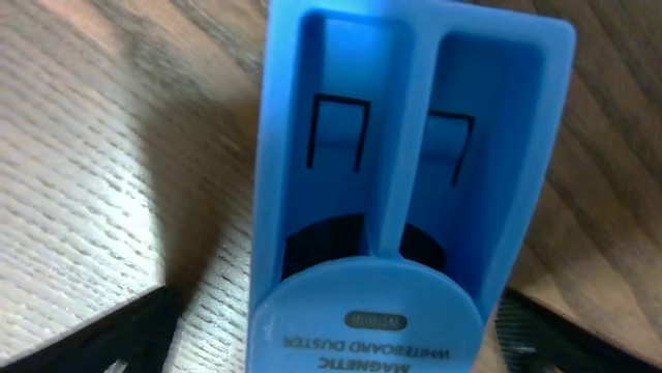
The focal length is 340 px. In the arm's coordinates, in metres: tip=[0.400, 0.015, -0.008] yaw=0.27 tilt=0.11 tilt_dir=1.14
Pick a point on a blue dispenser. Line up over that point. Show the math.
Blue dispenser: pixel (415, 88)
Where the gripper would land: (329, 297)
Gap right in the image ≈ 0.013 m
Gap up in the image ≈ 0.061 m
Image right, in the arm's axes = (cos(yaw), sin(yaw)) = (cos(0.27), sin(0.27)) = (0.964, 0.267)
Image up, in the arm's axes = (-sin(yaw), cos(yaw)) = (-0.267, 0.964)
Move = gap right · image right + gap up · image up = 0.013 · (0.964, 0.267) + 0.061 · (-0.267, 0.964) = (-0.004, 0.062) m
Goal = tip + move = (0.400, 0.015) + (-0.004, 0.062) = (0.396, 0.077) m
Distance to move = √((-0.004)² + 0.062²) = 0.062 m
Already lined up (within 0.02 m)? 0.062 ≥ 0.02, so no
